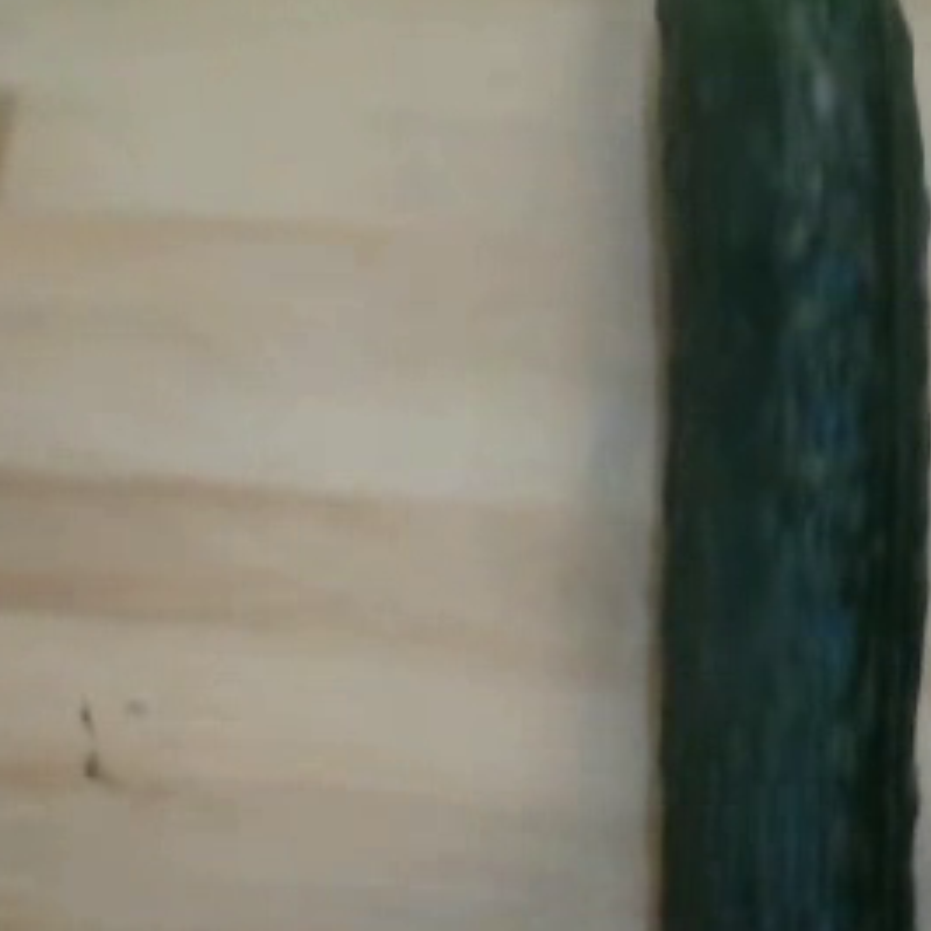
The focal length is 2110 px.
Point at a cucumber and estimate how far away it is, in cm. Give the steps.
Position in the image: (796, 211)
Opposite edges: (659, 598), (925, 603)
Span in pixels = sqrt((925 - 659)**2 + (603 - 598)**2) = 266 px
Actual span ~ 3.6 cm
Depth = focal length * actual span / span in pixels = 2110 * 3.6 / 266 = 28.6 cm
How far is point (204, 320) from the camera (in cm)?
33.4
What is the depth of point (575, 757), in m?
0.304
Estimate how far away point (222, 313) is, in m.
0.334
